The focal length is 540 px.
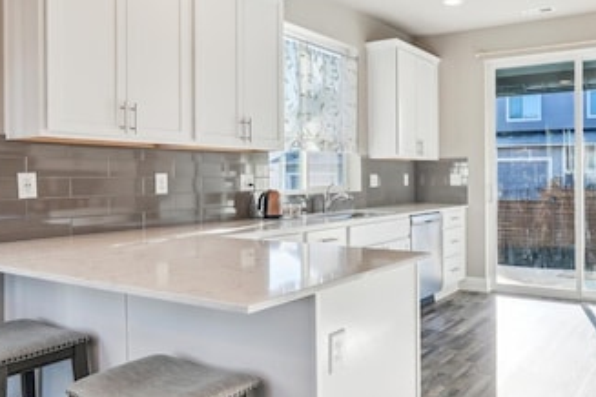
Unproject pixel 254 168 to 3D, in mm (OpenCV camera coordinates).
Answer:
(-267, -206, 3785)

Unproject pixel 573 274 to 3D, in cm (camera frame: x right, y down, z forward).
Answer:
(256, 71, 459)

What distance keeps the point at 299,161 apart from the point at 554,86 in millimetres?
2543

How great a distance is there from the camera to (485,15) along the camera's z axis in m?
4.56

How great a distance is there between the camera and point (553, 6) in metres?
4.18

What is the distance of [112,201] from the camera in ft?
9.83

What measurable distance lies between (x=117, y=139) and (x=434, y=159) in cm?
339

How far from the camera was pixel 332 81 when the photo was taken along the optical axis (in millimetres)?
4480

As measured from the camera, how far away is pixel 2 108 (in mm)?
2617

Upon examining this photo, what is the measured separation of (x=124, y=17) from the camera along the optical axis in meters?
2.69

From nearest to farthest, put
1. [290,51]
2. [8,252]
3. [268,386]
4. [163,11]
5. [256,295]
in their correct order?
1. [256,295]
2. [268,386]
3. [8,252]
4. [163,11]
5. [290,51]

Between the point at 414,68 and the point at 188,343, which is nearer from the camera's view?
the point at 188,343

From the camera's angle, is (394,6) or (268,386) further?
(394,6)

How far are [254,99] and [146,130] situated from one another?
2.42ft

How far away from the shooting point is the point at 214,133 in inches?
122

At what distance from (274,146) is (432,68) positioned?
2.44 m

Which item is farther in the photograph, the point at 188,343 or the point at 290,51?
the point at 290,51

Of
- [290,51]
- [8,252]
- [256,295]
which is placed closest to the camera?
[256,295]

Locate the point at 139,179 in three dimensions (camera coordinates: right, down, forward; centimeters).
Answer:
(-82, -10, 313)

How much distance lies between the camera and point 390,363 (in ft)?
5.84

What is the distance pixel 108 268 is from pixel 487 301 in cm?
369

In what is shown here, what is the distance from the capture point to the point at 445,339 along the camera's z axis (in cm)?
362

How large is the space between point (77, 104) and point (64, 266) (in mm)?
913
